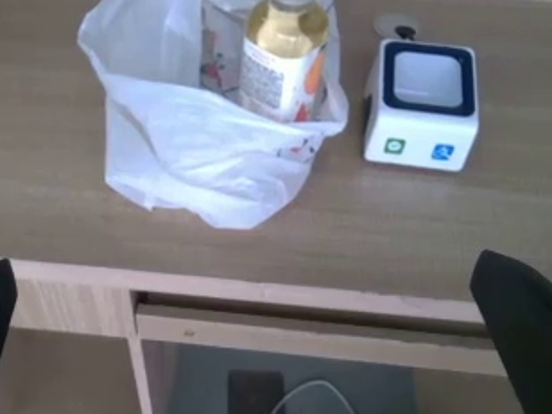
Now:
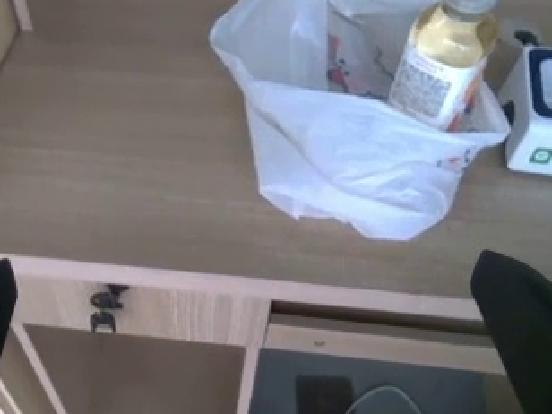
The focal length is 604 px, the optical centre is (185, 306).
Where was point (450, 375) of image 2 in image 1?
[381, 369]
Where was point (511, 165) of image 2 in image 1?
[368, 156]
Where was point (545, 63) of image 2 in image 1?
[401, 56]
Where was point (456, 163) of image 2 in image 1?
[299, 153]
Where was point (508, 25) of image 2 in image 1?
[388, 20]
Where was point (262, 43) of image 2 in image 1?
[134, 38]
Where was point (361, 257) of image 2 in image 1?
[209, 245]
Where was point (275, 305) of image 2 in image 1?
[139, 296]
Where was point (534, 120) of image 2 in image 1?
[383, 111]
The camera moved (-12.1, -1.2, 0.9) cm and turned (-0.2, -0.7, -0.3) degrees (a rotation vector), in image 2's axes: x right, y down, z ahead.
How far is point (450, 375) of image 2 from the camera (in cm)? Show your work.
Same point in image 1: (381, 369)
Lens distortion: small
Corrected for the turn = (381, 369) rotated by (0.2, 0.7, 0.3) degrees = (389, 368)
Shift in x = 389 - 450 = -61 px
Pixels from centre = 389 - 185 = 204 px
Depth = (focal length · move right - pixels from centre · move ahead) / shift = (604 · (-12.1) - 204 · 0.9) / (-61) = (-7308.4 - 183.6) / (-61) = -7492 / (-61) = 122.8 cm
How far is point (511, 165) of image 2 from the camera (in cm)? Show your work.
Same point in image 1: (368, 156)
Lens distortion: small
Corrected for the turn = (368, 156) rotated by (0.2, 0.7, 0.3) degrees = (377, 154)
Shift in x = 377 - 511 = -134 px
Pixels from centre = 377 - 185 = 192 px
Depth = (focal length · move right - pixels from centre · move ahead) / shift = (604 · (-12.1) - 192 · 0.9) / (-134) = (-7308.4 - 172.8) / (-134) = -7481.2 / (-134) = 55.8 cm
